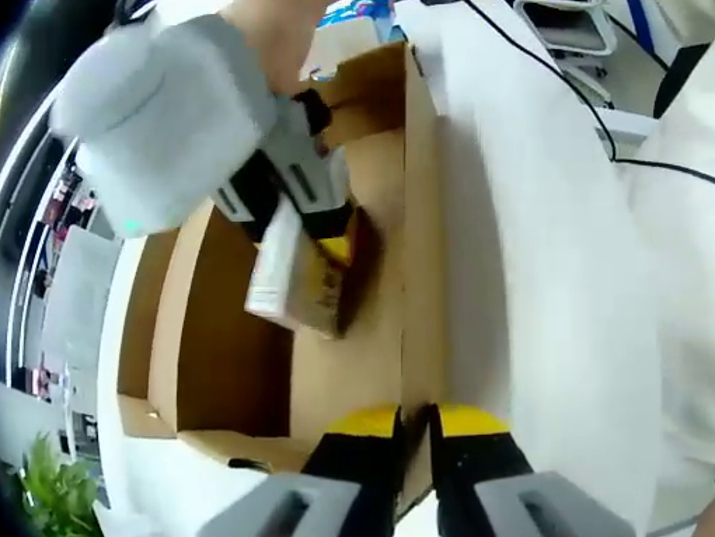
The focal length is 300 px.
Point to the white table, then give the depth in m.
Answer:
(530, 258), 0.169 m

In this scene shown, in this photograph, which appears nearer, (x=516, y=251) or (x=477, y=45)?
(x=516, y=251)

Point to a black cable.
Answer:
(558, 76)

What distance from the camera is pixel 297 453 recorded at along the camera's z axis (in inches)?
5.95

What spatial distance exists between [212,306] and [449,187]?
203mm

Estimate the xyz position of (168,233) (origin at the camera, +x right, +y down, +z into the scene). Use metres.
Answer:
(-0.231, -0.042, 0.303)

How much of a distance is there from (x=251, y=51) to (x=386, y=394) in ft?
0.650

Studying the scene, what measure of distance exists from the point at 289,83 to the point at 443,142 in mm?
177

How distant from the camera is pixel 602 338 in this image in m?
0.127

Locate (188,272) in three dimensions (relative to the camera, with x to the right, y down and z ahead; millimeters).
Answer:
(-131, 2, 200)

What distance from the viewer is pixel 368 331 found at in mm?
205

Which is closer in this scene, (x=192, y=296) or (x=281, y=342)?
(x=192, y=296)

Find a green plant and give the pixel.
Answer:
(53, 511)

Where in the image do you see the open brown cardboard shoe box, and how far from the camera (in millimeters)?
(222, 342), 201 millimeters

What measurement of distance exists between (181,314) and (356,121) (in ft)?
0.753

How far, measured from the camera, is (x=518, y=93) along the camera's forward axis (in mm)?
224

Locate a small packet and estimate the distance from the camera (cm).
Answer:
(275, 265), 16.1 cm

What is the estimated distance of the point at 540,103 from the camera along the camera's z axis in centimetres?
20.7

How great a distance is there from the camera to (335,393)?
201 millimetres

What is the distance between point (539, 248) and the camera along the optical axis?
168 mm

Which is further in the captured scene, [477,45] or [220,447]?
[477,45]

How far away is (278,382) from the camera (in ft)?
0.752
